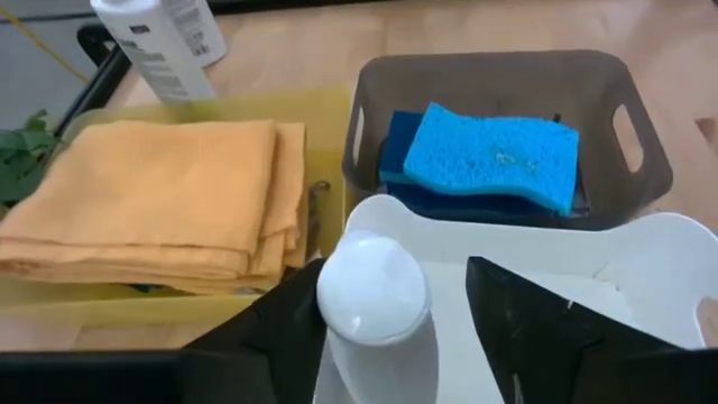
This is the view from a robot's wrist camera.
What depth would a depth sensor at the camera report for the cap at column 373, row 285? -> 0.09 m
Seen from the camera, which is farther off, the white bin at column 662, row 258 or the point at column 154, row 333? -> The point at column 154, row 333
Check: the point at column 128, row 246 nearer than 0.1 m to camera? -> No
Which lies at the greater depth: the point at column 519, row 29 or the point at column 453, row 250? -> The point at column 519, row 29
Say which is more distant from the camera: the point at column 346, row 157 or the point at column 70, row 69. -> The point at column 70, row 69
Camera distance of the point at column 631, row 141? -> 0.25 m
